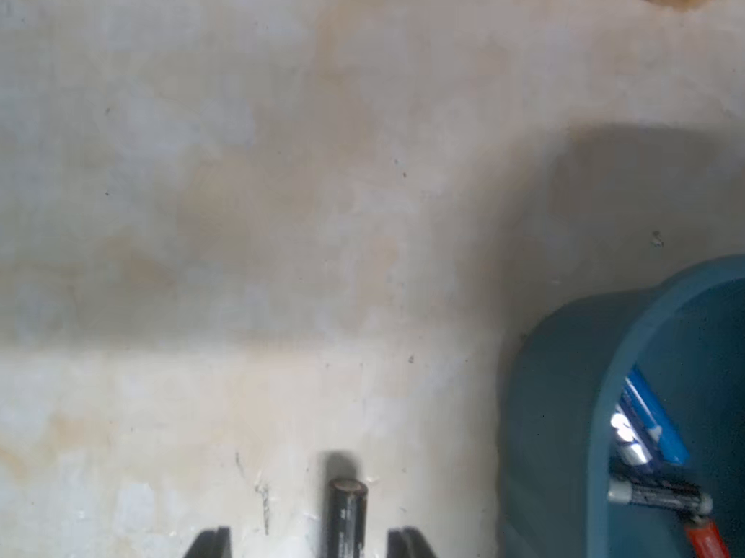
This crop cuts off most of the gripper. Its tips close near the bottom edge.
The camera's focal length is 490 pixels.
The sideways correction needed to align the end effector with the dark battery at (345, 512) is 0.8 centimeters to the right.
The dark battery at (345, 512) lies at roughly 16.1 centimeters from the camera.
